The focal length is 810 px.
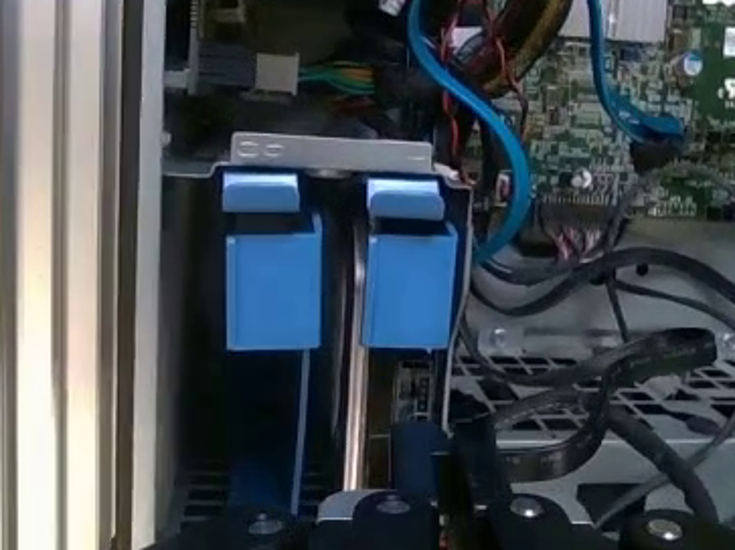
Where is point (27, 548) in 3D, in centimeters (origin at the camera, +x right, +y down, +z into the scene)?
(-14.0, 11.2, 33.8)

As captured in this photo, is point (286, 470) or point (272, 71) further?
point (286, 470)

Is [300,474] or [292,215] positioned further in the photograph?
[300,474]

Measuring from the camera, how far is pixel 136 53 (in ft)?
0.499

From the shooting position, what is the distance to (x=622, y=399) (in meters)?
0.298

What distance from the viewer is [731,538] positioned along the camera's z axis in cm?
9.6

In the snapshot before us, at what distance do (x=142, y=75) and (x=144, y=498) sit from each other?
87 millimetres

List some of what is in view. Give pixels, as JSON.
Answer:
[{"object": "thin blue data cable", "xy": [491, 120]}]

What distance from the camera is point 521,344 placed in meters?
0.347

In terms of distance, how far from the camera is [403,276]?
18.0cm

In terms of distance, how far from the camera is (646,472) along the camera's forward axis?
10.42 inches

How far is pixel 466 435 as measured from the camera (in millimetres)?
141

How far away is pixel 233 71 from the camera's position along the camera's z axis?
18.3 cm

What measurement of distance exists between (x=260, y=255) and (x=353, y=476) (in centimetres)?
6.0

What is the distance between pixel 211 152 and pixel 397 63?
0.096 m

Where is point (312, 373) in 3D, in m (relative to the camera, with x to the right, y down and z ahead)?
(-0.015, 0.026, 0.220)

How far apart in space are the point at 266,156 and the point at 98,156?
0.162 meters

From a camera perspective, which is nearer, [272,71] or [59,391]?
[272,71]
